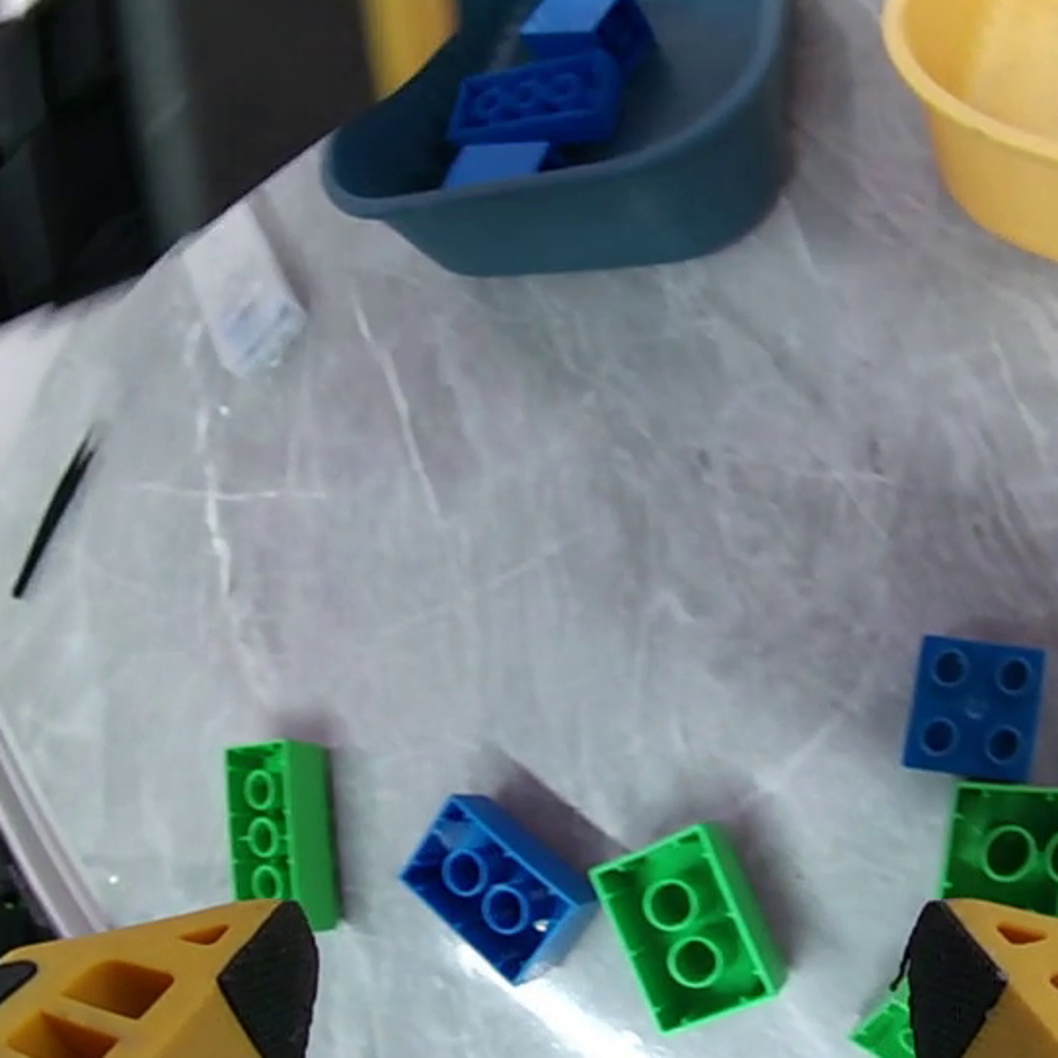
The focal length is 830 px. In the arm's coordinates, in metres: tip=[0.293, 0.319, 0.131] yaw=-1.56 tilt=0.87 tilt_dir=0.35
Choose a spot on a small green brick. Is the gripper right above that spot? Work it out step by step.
Small green brick: at (677, 899)
Going straight down, the gripper lands at: (790, 875)
Error right in the picture ~ -0.027 m
Error up in the picture ~ -0.005 m
Picture right, in the arm's axes = (cos(yaw), sin(yaw)) = (cos(-1.56), sin(-1.56)) = (0.011, -1.000)
Picture up, in the arm's axes = (-sin(yaw), cos(yaw)) = (1.000, 0.011)
Move = error right * picture right + error up * picture up = -0.027 * (0.011, -1.000) + (-0.005) * (1.000, 0.011) = (-0.005, 0.027) m
Target = tip + move = (0.293, 0.319) + (-0.005, 0.027) = (0.288, 0.346) m
Length of the move = sqrt((-0.005)**2 + 0.027**2) = 0.027 m
Lined up (within 0.02 m)? 0.027 >= 0.02, so no
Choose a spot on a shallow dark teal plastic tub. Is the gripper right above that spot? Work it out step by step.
Shallow dark teal plastic tub: at (692, 172)
Going straight down, the gripper lands at: (790, 875)
Error right in the picture ~ -0.002 m
Error up in the picture ~ 0.181 m
Picture right, in the arm's axes = (cos(yaw), sin(yaw)) = (cos(-1.56), sin(-1.56)) = (0.011, -1.000)
Picture up, in the arm's axes = (-sin(yaw), cos(yaw)) = (1.000, 0.011)
Move = error right * picture right + error up * picture up = -0.002 * (0.011, -1.000) + 0.181 * (1.000, 0.011) = (0.181, 0.004) m
Target = tip + move = (0.293, 0.319) + (0.181, 0.004) = (0.474, 0.323) m
Length of the move = sqrt(0.181**2 + 0.004**2) = 0.181 m
Lined up (within 0.02 m)? 0.181 >= 0.02, so no
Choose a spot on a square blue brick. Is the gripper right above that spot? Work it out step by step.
Square blue brick: at (573, 18)
Going straight down, the gripper lands at: (790, 875)
Error right in the picture ~ -0.044 m
Error up in the picture ~ 0.300 m
Picture right, in the arm's axes = (cos(yaw), sin(yaw)) = (cos(-1.56), sin(-1.56)) = (0.011, -1.000)
Picture up, in the arm's axes = (-sin(yaw), cos(yaw)) = (1.000, 0.011)
Move = error right * picture right + error up * picture up = -0.044 * (0.011, -1.000) + 0.300 * (1.000, 0.011) = (0.300, 0.047) m
Target = tip + move = (0.293, 0.319) + (0.300, 0.047) = (0.593, 0.366) m
Length of the move = sqrt(0.300**2 + 0.047**2) = 0.304 m
Lined up (within 0.02 m)? 0.304 >= 0.02, so no
